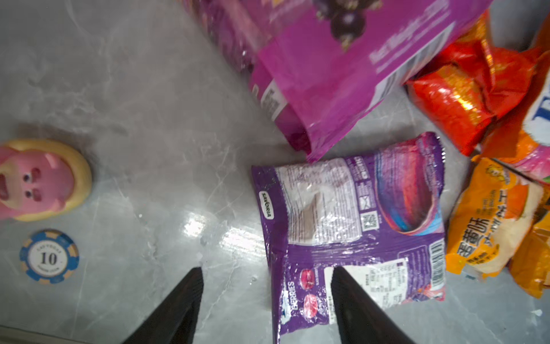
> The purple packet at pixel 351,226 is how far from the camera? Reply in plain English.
From the lens, the purple packet at pixel 351,226 is about 135 millimeters away.
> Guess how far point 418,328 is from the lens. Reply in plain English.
From where the picture was taken, point 418,328 is about 188 millimeters away.
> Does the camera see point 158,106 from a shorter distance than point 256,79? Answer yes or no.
no
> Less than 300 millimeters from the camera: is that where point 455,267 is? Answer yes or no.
yes
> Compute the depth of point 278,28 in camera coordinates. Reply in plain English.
The distance from the camera to point 278,28 is 88 millimeters.
